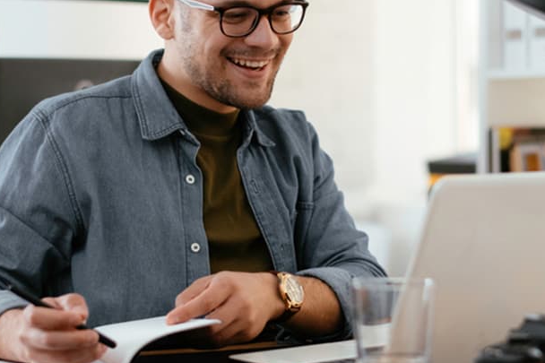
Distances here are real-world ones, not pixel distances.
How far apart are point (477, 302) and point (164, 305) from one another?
565mm

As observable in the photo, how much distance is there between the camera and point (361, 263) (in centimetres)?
176

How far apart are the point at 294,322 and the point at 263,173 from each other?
33 cm

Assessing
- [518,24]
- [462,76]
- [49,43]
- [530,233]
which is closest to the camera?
[530,233]

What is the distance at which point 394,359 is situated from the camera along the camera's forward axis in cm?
106

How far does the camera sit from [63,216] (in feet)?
5.25

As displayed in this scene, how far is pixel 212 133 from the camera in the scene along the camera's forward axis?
1763 millimetres

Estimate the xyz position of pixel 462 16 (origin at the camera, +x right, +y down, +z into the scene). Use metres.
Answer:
(0.88, -0.77, 5.45)

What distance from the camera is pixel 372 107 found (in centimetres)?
514

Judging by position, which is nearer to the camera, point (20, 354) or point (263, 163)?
point (20, 354)

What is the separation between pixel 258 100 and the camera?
172cm

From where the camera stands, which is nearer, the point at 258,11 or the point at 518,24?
the point at 258,11

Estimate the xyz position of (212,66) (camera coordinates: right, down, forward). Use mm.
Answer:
(-87, -167, 1702)

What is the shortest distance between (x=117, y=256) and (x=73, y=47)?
2.26 m

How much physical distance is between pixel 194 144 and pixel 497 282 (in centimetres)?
64

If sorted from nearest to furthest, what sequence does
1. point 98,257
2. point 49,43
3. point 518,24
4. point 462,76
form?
point 98,257
point 518,24
point 49,43
point 462,76

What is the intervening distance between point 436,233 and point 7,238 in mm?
681

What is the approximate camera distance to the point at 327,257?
1.77 meters

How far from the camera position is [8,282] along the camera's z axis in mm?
1539

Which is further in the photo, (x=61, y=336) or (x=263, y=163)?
(x=263, y=163)

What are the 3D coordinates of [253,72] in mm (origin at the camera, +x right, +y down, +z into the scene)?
(-28, -159, 1700)

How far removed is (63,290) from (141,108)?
0.93ft

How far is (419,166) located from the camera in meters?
5.33
